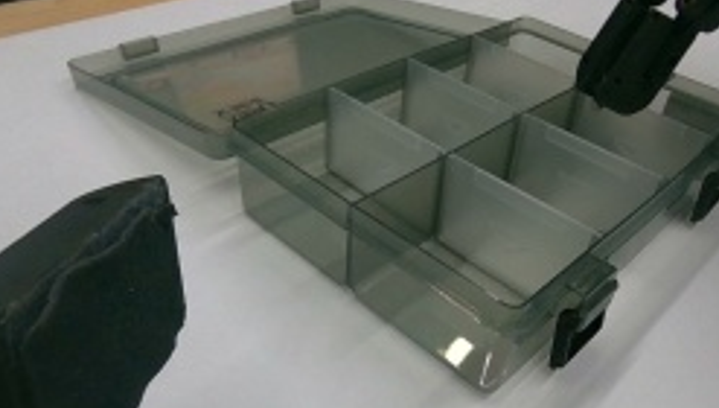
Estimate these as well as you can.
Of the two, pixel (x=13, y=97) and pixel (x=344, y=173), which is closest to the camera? Pixel (x=344, y=173).
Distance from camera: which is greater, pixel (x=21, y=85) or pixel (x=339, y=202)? Pixel (x=21, y=85).
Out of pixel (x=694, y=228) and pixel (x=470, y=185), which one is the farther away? Pixel (x=694, y=228).
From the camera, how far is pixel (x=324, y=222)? 0.219 m.
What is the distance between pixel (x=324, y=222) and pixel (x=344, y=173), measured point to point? 0.063 m.
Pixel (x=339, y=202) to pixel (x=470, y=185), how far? 0.052 m.
